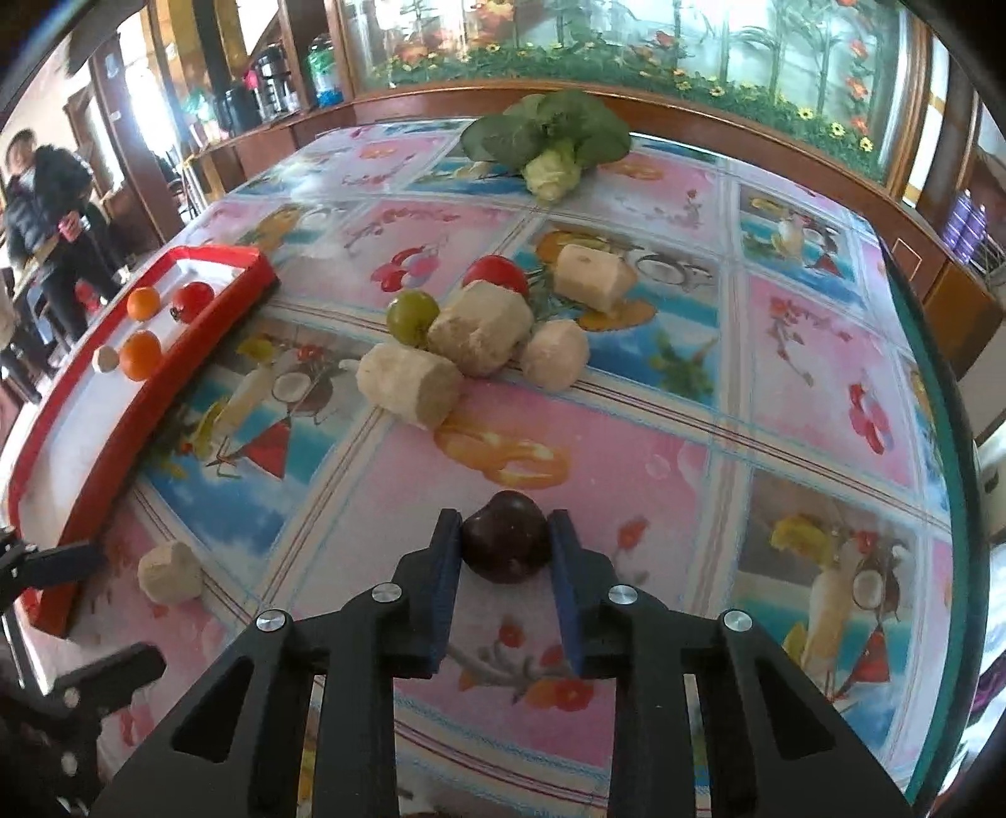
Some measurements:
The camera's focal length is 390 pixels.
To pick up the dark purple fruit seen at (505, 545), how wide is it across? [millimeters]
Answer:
27 mm
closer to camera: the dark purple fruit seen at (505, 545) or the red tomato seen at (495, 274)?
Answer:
the dark purple fruit
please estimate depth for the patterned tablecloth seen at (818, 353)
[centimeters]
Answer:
16.6 cm
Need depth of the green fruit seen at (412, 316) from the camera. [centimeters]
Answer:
16.1 cm
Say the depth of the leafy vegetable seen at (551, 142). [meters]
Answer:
0.228 m
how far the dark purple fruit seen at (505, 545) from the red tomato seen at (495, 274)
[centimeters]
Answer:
11.1 cm
